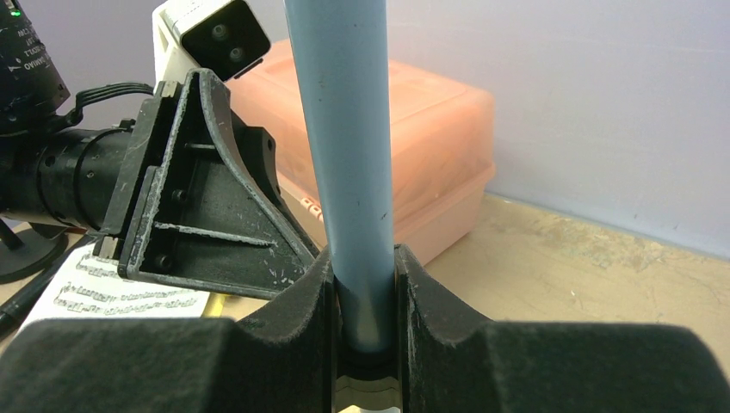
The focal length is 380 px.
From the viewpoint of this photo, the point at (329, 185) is 3 inches away.
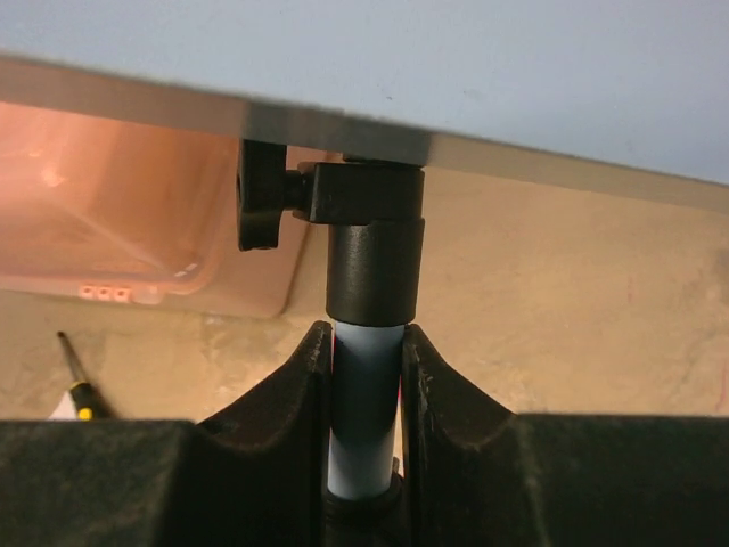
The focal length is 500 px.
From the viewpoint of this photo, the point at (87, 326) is 21 inches away.
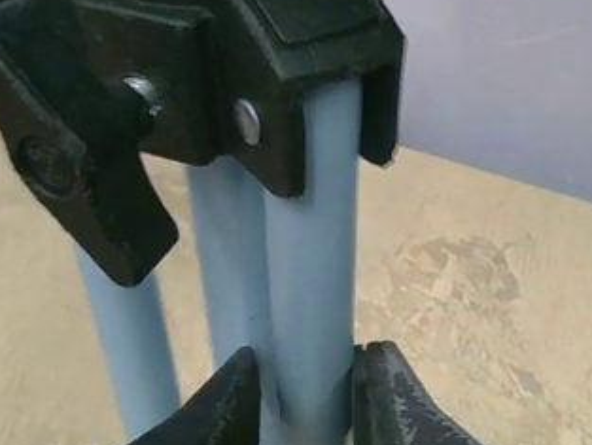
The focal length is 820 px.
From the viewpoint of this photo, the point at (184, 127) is 5 inches away.
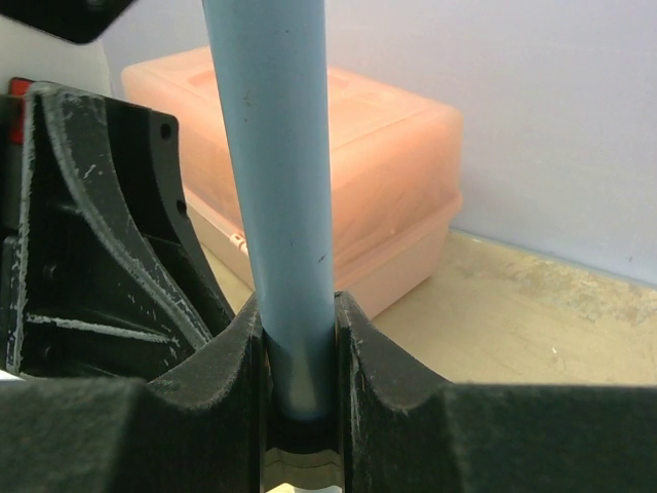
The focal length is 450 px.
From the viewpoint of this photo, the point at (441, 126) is 16 inches away.
